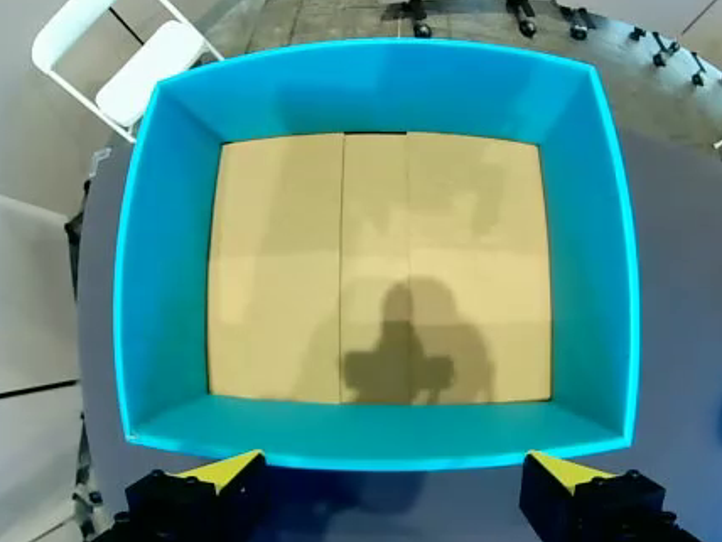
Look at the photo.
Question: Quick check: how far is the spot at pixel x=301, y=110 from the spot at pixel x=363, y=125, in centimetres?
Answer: about 6.7 centimetres

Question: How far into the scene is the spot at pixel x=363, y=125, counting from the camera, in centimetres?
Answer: about 35.1 centimetres

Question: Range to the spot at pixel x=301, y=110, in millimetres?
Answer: about 325 millimetres

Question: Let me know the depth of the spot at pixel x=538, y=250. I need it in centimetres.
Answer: about 33.0 centimetres

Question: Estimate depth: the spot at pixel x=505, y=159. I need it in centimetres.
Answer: about 34.6 centimetres

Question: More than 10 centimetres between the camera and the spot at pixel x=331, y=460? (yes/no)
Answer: yes

